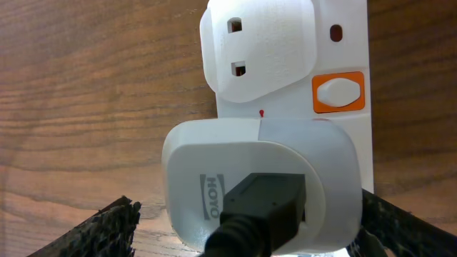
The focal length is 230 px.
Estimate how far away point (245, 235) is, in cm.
3.6
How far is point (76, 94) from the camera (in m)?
0.17
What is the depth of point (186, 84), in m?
0.14
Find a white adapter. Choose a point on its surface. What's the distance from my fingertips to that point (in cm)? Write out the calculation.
Where the fingertips would meet: at (225, 212), depth ≈ 9.5 cm
White adapter: at (284, 46), depth ≈ 9.1 cm
Forward = object depth - fingertip depth = 9.1 - 9.5 = -0.4 cm
Right of the fingertips ≈ 2.3 cm
Down from the fingertips ≈ -6.7 cm
Straight-line distance = √(forward² + right² + down²) = √((-0.4)² + 2.3² + (-6.7)²) = 7.1 cm
